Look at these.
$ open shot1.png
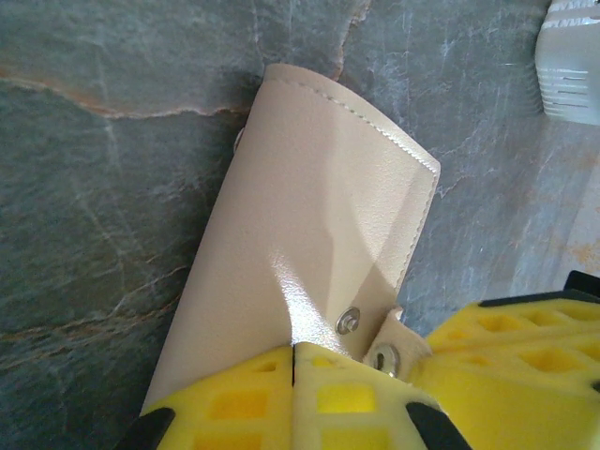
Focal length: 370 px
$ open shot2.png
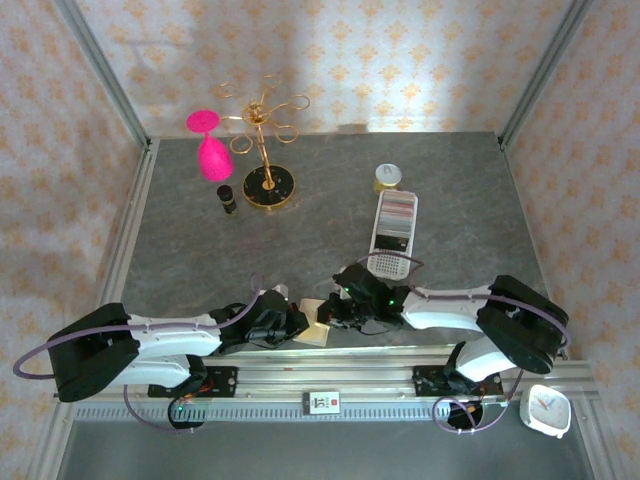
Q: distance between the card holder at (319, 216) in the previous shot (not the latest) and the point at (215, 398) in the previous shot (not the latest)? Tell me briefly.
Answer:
I'd say 4.2 cm.
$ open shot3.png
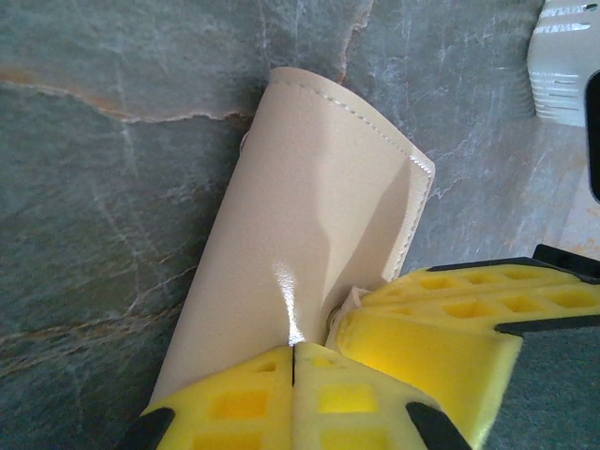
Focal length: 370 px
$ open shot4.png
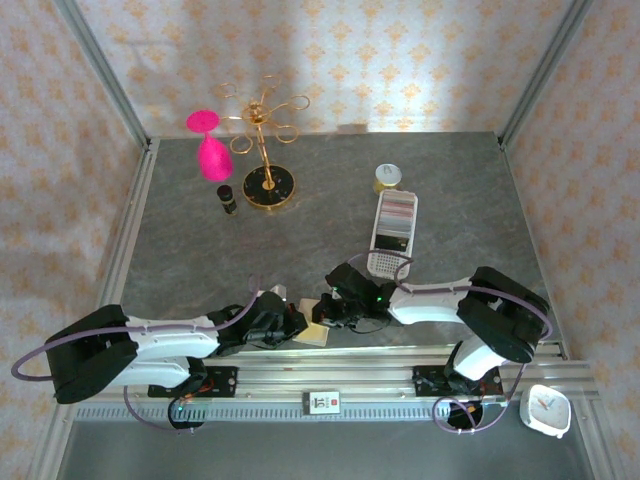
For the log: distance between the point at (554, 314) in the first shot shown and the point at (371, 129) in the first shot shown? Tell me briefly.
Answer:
The distance is about 7.6 cm.
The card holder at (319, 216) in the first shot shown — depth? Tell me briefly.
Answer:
Approximately 8.1 cm.
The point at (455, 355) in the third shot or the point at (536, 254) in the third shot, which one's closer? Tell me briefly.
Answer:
The point at (455, 355) in the third shot is closer to the camera.
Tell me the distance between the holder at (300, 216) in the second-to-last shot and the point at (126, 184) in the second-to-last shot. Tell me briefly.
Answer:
Estimated: 3.4 cm.
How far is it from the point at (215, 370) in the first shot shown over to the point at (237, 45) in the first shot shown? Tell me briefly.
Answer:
Best guess: 6.7 cm.
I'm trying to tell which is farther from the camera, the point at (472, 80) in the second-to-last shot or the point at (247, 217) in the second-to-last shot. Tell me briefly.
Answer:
The point at (472, 80) in the second-to-last shot is further away.
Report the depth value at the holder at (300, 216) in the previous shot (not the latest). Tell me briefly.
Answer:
Roughly 7.8 cm from the viewpoint.
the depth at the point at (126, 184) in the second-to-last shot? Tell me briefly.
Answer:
About 6.6 cm from the camera.
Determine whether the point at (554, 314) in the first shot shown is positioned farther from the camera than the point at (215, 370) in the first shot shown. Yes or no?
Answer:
Yes.
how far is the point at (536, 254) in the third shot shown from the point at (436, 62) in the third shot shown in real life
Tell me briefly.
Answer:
Just about 8.2 cm.
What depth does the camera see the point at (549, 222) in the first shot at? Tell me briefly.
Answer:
Roughly 39.3 cm from the viewpoint.
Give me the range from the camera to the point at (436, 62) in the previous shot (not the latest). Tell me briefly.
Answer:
It's about 13.6 cm away.
